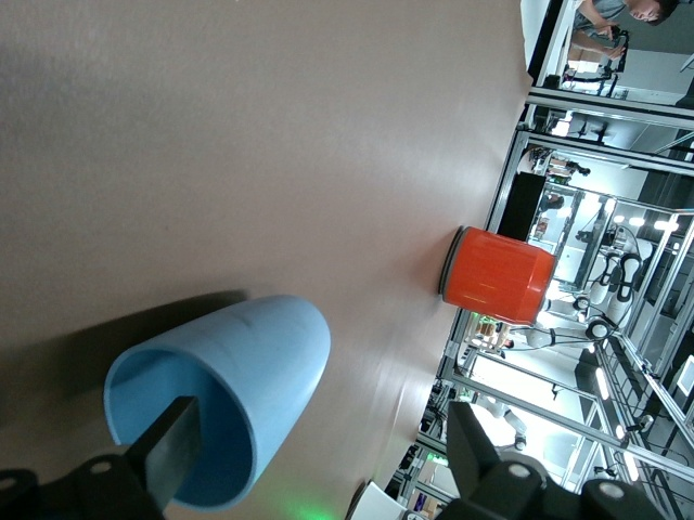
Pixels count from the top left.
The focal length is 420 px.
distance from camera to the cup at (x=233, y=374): 17 centimetres.
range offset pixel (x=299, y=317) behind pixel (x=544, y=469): 12 centimetres.
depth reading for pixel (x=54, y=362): 16 centimetres.
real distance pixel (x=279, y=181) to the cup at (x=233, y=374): 13 centimetres.
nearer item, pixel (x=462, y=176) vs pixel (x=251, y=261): Pixel (x=251, y=261).
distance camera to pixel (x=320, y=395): 44 centimetres.
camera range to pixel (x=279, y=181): 25 centimetres.
